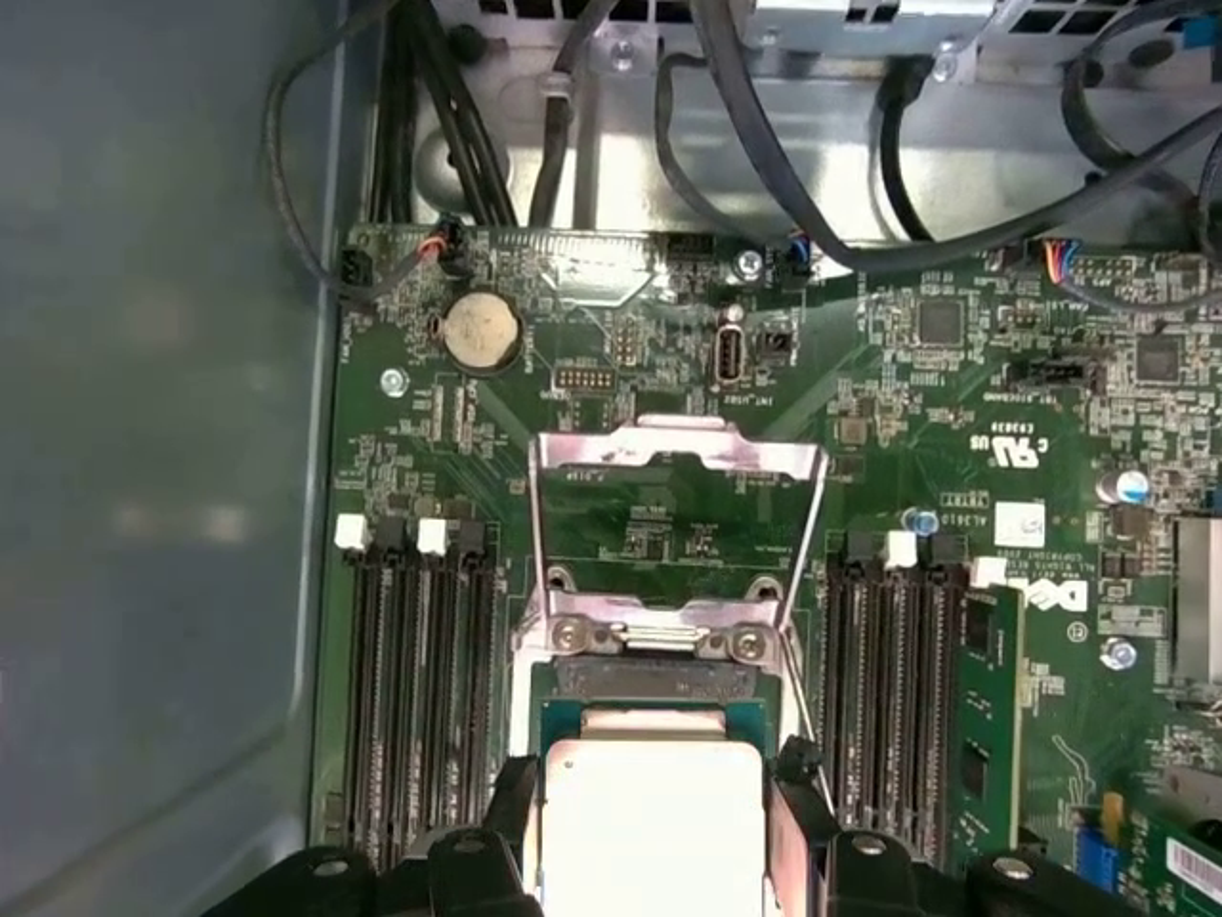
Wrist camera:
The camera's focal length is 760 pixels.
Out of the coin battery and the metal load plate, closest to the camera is the metal load plate.
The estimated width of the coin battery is 0.023 m.
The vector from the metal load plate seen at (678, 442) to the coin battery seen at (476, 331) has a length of 0.075 m.
